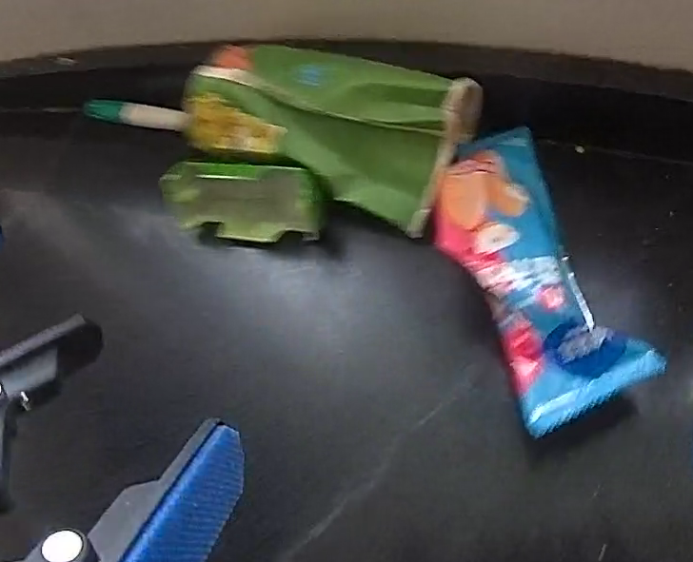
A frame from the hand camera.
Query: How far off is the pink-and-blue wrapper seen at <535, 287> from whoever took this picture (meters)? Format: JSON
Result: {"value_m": 0.194}
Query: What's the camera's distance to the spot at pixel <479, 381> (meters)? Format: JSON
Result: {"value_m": 0.218}
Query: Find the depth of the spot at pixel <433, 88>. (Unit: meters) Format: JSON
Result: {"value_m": 0.226}
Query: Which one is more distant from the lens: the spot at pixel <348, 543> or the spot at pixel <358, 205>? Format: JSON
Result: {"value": "spot at pixel <358, 205>"}
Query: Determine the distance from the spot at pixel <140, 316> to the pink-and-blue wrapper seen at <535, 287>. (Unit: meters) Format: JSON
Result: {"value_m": 0.189}
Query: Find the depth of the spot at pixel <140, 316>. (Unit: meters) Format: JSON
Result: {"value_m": 0.279}
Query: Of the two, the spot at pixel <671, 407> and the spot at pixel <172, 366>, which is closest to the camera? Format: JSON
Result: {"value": "spot at pixel <671, 407>"}
